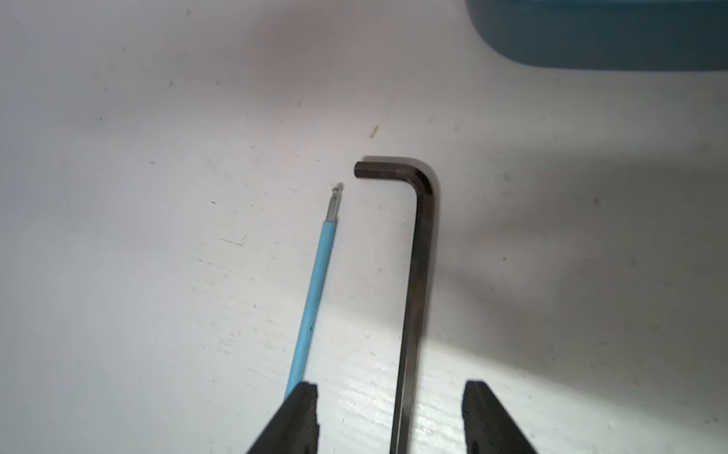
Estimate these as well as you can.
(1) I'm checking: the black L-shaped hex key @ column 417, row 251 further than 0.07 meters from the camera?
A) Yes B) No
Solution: A
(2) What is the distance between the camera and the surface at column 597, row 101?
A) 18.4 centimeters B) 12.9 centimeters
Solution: B
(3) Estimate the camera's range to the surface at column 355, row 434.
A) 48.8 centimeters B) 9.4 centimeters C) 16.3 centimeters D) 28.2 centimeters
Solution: C
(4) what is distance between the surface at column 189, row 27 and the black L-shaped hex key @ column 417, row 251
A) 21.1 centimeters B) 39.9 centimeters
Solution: A
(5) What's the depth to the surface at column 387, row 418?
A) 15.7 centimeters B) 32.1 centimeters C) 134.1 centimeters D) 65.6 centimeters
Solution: A
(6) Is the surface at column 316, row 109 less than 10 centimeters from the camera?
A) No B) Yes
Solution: A
